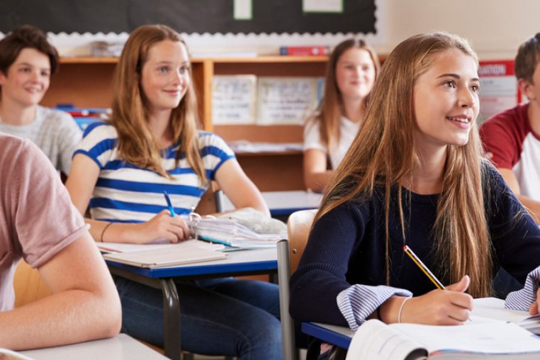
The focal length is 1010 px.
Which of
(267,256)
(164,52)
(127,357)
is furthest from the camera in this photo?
(164,52)

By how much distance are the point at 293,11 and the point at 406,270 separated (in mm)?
3727

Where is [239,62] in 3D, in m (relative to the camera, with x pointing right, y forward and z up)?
(-0.16, 5.48, 0.64)

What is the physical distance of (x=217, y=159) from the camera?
3413mm

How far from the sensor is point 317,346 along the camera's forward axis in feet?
6.84

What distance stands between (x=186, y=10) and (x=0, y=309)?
12.4 ft

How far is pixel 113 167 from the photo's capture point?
10.7 feet

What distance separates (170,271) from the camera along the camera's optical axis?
98.9 inches

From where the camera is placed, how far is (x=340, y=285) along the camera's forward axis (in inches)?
72.8

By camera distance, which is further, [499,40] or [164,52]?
[499,40]

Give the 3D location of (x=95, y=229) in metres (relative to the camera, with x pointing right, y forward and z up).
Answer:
(-0.53, 3.10, -0.15)

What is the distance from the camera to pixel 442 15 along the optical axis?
17.1 feet

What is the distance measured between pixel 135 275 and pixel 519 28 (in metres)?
2.69

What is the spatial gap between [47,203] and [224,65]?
3.81m

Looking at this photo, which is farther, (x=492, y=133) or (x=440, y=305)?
(x=492, y=133)

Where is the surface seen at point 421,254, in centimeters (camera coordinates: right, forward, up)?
(32, 210, -16)

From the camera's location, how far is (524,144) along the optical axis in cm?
356

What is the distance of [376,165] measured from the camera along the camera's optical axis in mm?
2135

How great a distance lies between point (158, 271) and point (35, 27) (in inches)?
109

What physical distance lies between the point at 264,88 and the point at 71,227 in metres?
3.95

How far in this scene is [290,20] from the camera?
5.63m

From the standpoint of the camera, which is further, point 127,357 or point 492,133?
point 492,133

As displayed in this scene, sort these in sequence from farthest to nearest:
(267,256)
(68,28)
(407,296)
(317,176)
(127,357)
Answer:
(68,28) → (317,176) → (267,256) → (407,296) → (127,357)
